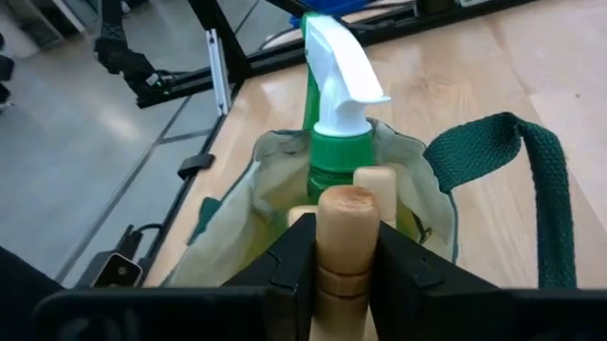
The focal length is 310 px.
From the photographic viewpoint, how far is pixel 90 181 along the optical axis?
2616 millimetres

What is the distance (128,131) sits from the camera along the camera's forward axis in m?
3.054

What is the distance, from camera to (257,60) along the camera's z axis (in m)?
0.632

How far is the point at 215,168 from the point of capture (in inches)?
17.60

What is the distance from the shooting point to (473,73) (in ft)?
1.254

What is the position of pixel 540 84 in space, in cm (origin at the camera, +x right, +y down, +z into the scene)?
(25.7, -9.7, 32.9)

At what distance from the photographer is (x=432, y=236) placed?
124 millimetres

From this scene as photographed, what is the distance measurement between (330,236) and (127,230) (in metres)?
0.360

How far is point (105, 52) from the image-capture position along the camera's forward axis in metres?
0.617

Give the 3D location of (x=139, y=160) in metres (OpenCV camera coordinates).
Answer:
(-1.397, -0.102, 2.550)

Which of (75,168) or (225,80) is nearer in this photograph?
(225,80)

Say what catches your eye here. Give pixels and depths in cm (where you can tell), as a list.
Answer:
- white nozzle [339, 113]
- pale wooden tool handle [345, 236]: 7.7 cm

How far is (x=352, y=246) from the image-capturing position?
7.8cm

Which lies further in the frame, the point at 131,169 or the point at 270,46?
the point at 131,169

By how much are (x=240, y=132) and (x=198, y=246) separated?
37.9cm

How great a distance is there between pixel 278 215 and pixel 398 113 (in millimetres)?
290

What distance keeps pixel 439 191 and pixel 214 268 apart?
0.101 m
